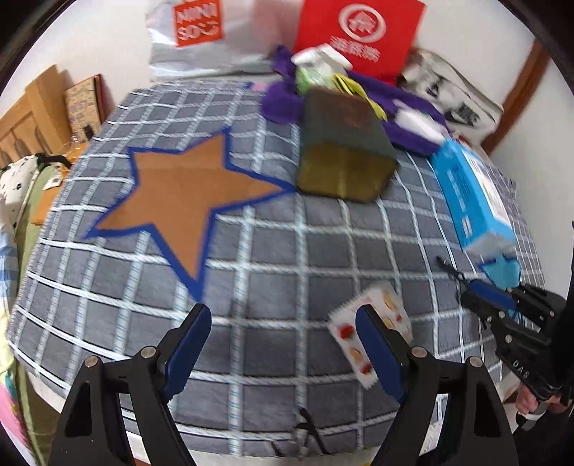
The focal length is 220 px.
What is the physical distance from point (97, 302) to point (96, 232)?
65 mm

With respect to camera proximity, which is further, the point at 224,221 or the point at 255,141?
the point at 255,141

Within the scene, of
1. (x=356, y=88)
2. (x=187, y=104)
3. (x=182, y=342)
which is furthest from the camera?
(x=356, y=88)

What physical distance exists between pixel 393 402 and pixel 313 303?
10.6cm

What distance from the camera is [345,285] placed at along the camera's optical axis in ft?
0.530

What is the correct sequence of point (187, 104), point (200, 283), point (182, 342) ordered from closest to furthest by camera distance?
point (182, 342), point (200, 283), point (187, 104)

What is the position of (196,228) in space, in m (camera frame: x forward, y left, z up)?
(0.164, 0.068, 0.016)

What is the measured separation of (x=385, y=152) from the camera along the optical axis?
0.150 metres

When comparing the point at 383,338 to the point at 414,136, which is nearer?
the point at 383,338

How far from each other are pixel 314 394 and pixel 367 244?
5.06 inches

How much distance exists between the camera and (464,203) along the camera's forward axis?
199 millimetres

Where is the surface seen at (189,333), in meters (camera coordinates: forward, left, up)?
(0.078, 0.038, -0.034)

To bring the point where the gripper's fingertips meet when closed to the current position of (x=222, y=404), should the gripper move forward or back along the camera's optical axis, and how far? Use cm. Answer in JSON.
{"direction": "back", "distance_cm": 1.9}

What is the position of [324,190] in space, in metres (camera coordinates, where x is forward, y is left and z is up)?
(0.193, -0.037, 0.053)

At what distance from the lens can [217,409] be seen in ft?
0.355

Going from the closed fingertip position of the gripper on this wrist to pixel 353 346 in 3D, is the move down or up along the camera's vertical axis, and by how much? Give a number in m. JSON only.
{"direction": "down", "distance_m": 0.035}

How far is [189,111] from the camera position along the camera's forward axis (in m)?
0.236

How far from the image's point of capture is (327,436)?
10.7cm

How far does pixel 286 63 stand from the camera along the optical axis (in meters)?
0.276

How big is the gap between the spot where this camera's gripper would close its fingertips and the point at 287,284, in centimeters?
2.7

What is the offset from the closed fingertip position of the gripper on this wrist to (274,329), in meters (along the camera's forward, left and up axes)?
(0.011, 0.005, -0.020)

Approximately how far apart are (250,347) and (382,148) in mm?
179

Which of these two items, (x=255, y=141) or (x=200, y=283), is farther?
(x=255, y=141)

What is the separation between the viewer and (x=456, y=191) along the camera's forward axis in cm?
21.3

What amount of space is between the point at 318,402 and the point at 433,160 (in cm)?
34.4

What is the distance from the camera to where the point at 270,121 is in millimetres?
237

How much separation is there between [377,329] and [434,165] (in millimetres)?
303
